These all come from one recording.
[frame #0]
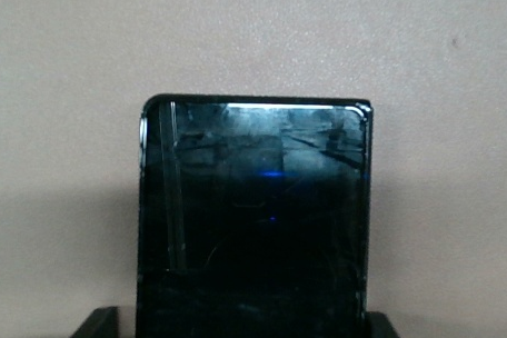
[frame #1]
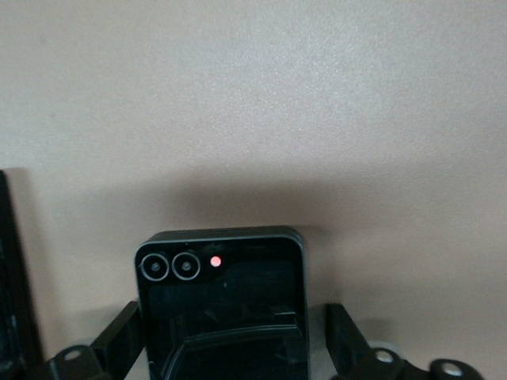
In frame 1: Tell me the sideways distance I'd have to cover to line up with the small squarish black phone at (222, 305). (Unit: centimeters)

Left by 0.4 centimetres.

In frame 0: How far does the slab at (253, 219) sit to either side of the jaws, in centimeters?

Right by 0.6 centimetres.

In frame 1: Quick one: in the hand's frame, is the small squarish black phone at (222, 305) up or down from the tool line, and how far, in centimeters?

Up by 1.9 centimetres.

